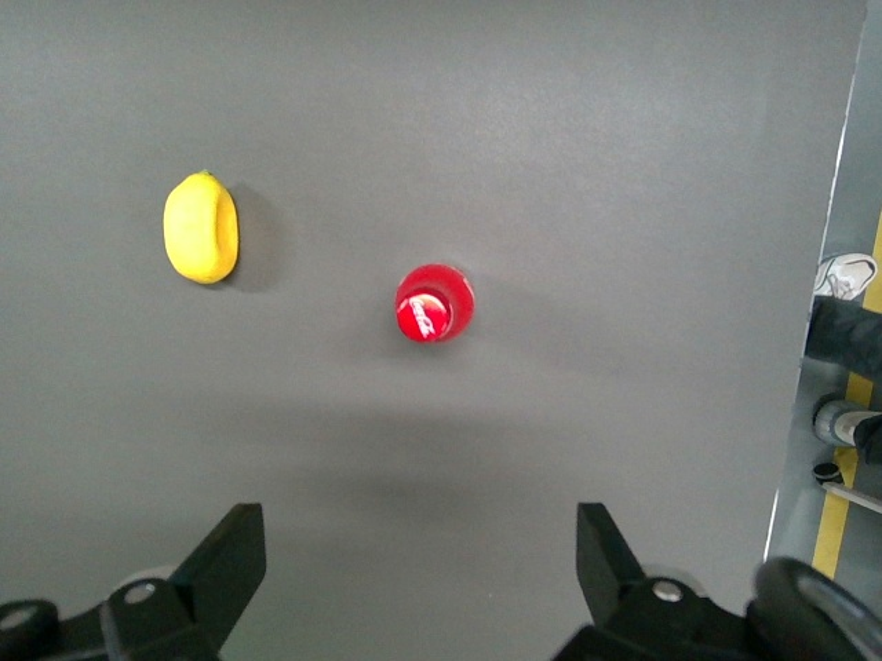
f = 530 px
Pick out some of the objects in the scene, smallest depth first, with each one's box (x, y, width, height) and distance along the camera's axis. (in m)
red bottle: [396, 264, 78, 79]; 0.266 m
white shoe: [813, 398, 69, 48]; 1.073 m

